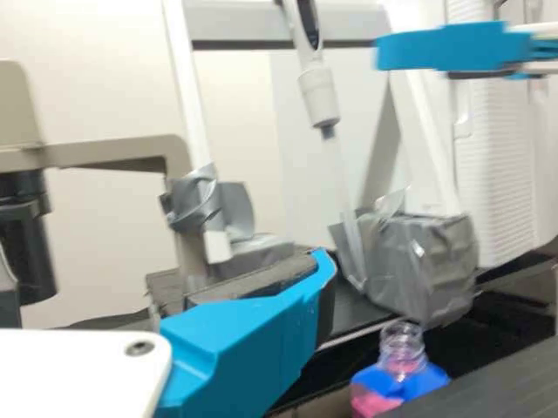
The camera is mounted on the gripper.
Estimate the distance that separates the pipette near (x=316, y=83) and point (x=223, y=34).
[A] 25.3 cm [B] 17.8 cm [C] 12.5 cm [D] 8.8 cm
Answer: C
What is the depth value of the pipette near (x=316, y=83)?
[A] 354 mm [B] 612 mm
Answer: A
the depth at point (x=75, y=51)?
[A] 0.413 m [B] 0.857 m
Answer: B
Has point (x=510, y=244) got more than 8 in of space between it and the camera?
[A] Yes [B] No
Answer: A
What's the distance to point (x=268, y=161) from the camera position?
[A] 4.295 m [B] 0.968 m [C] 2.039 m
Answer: B
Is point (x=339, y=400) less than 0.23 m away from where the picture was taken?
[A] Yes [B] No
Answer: B
